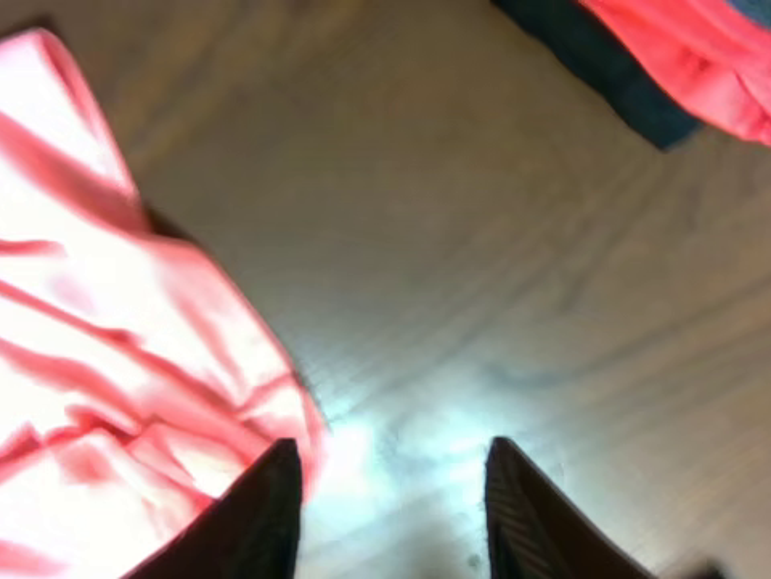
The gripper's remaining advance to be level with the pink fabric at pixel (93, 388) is 147 millimeters.
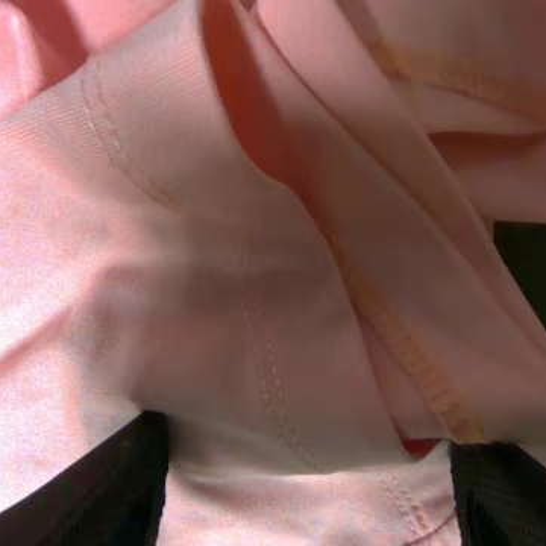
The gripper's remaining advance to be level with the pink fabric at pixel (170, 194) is 13 millimeters.
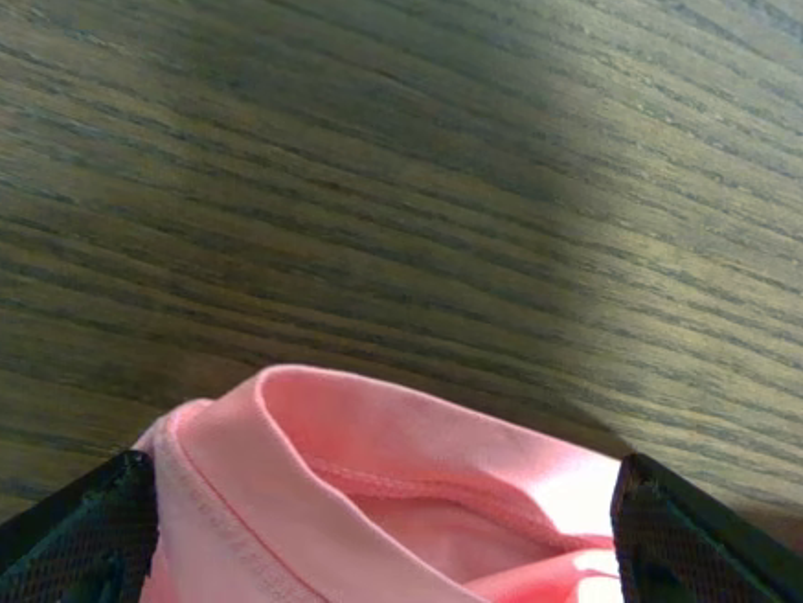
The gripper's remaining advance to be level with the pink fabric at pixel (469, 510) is 15 millimeters.
